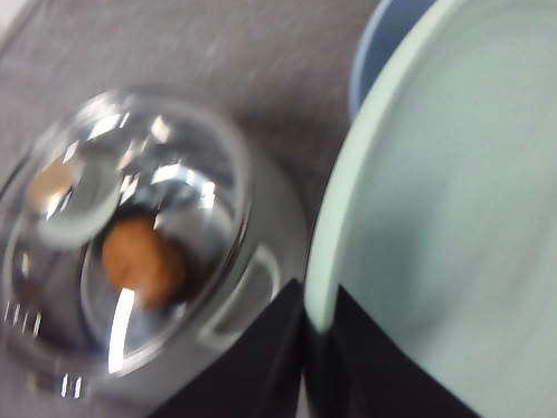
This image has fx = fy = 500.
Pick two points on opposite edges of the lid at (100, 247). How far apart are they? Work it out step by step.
True size ~ 22.5 cm
Opposite edges: (22, 361), (198, 107)
Apparent size = sqrt((198 - 22)**2 + (361 - 107)**2) = 309 px
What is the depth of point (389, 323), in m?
0.145
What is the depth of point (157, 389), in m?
0.358
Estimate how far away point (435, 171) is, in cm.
14.6
